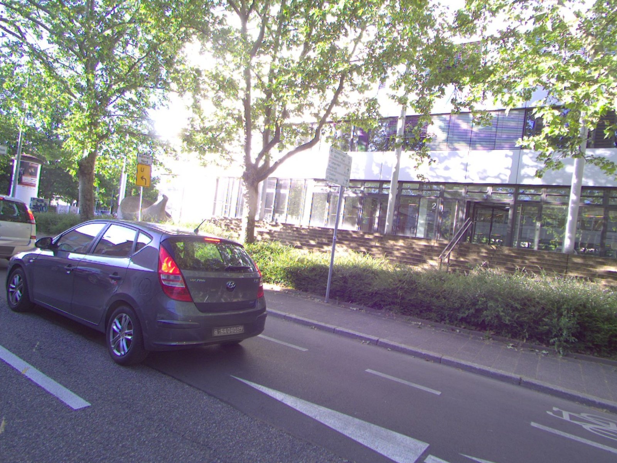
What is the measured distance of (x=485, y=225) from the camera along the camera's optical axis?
5164 cm

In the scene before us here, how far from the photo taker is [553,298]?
705cm

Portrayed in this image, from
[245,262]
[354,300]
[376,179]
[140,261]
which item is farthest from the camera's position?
[376,179]

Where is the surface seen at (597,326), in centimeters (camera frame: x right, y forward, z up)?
(507, 637, -160)

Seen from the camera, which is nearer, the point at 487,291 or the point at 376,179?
the point at 487,291

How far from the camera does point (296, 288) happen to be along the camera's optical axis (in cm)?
1019

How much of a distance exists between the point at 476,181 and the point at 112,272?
1920 cm

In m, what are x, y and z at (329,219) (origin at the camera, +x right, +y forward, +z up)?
(1.55, 27.24, 0.81)

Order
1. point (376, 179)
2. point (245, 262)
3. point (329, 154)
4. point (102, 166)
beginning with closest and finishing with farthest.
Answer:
1. point (245, 262)
2. point (329, 154)
3. point (102, 166)
4. point (376, 179)

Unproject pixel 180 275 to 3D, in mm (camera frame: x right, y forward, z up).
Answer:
(-1328, 4039, -440)

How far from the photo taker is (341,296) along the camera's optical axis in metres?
9.36

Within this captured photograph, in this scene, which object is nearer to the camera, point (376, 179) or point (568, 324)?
point (568, 324)

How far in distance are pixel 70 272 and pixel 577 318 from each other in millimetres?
8011

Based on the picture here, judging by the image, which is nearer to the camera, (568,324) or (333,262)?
(568,324)

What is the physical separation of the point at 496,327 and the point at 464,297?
87 centimetres

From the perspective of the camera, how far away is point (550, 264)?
13260mm

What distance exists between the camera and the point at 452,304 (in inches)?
311

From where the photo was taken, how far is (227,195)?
30.7 m

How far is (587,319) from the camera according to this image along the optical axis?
21.0 ft

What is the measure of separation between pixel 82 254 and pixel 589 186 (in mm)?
19926

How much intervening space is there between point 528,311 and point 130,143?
18.6 meters

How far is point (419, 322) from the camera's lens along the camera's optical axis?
8.01 meters

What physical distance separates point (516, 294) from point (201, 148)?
9998mm
